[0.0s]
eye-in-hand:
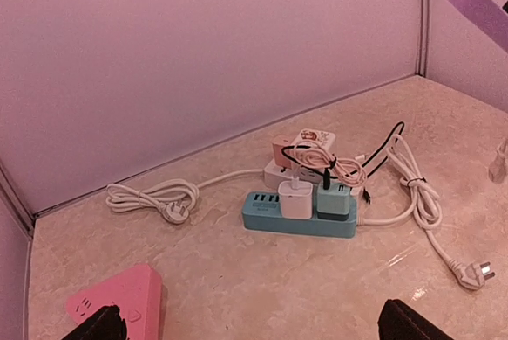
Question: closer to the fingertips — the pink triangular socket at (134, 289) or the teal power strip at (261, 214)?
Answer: The pink triangular socket

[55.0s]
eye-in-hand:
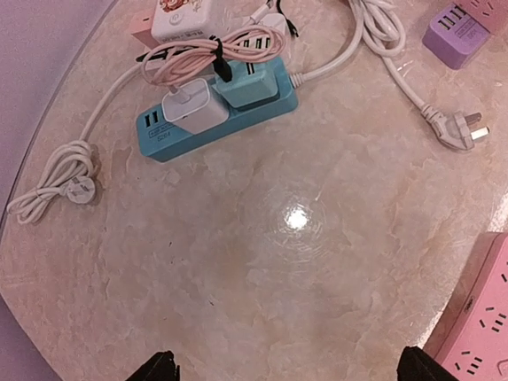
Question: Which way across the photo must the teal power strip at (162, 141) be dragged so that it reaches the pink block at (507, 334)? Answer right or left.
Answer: Right

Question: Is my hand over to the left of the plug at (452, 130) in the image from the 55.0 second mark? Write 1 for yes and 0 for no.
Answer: 1

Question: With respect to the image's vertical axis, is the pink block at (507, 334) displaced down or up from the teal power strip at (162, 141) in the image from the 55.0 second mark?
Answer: Down

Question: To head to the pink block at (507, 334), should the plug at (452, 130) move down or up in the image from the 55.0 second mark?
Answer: Down

